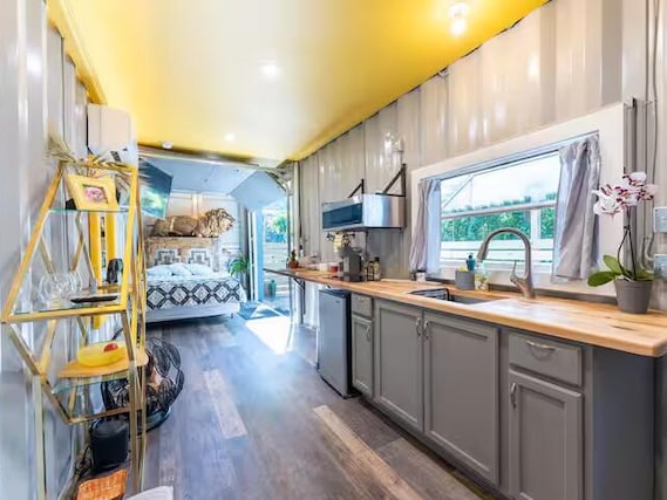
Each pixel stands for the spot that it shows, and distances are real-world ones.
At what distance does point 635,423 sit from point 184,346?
4285mm

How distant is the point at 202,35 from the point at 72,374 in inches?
82.9

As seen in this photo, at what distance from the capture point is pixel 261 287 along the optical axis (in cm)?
770

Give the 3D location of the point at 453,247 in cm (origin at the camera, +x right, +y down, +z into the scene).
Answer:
(100, -2, 264)

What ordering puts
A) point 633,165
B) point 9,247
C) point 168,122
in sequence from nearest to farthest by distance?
point 9,247 < point 633,165 < point 168,122

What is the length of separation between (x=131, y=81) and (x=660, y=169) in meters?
3.55

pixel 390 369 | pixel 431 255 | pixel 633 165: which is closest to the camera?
pixel 633 165

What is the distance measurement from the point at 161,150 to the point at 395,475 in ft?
15.5

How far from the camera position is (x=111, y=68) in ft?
8.08

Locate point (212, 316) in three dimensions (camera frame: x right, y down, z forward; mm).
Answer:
(-2170, 1200, 5651)

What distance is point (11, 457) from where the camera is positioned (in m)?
1.14

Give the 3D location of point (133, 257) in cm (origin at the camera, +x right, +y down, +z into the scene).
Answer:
(-99, 3, 155)

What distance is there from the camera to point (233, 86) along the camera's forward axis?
2.74m

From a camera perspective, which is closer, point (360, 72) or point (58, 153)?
point (58, 153)

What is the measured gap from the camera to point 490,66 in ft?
7.06

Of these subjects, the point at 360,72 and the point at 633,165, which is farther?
the point at 360,72

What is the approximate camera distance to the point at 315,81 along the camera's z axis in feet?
8.81

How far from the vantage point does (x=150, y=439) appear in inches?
82.7

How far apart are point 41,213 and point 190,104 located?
7.10ft

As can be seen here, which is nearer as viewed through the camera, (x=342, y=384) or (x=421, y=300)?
(x=421, y=300)

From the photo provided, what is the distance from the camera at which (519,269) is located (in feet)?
6.70

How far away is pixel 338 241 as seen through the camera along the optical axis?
135 inches

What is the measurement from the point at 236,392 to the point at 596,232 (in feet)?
9.22
